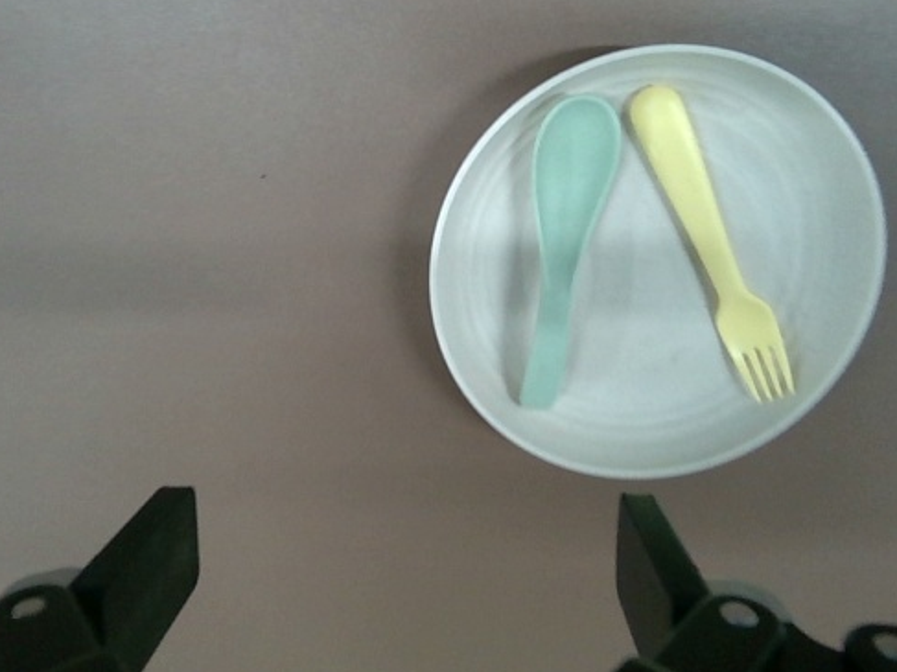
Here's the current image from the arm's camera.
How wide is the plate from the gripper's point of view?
20.0 cm
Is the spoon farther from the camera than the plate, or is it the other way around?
the plate
